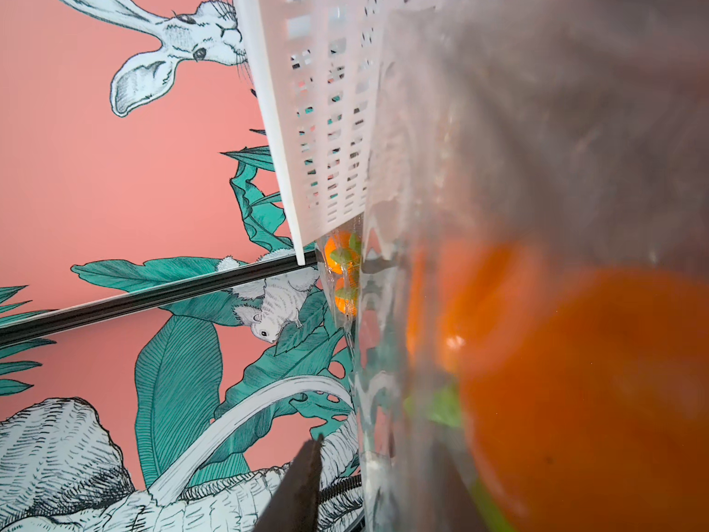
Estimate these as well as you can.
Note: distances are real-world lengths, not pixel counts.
Q1. Tell me the distance between point (167,392) and point (317,503).
A1. 792 millimeters

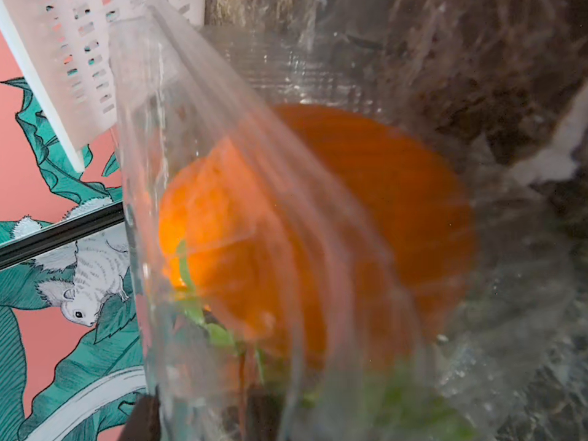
Q2. Tell me the distance between point (384,83) and point (165,405).
A2. 107 millimeters

